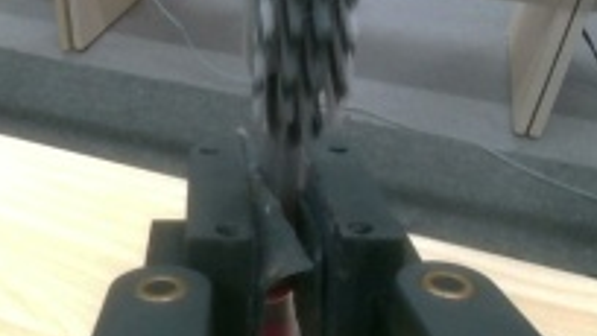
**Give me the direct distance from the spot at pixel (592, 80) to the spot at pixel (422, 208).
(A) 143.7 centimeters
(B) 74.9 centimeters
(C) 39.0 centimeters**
(B)

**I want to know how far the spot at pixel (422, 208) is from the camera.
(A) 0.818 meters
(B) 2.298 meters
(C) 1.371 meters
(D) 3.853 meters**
(C)

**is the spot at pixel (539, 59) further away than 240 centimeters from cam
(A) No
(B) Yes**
(A)

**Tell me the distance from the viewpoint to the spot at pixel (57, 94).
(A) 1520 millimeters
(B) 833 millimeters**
(A)

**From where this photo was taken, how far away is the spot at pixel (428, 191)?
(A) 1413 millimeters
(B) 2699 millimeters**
(A)

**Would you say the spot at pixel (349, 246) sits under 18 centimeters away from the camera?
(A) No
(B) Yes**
(B)

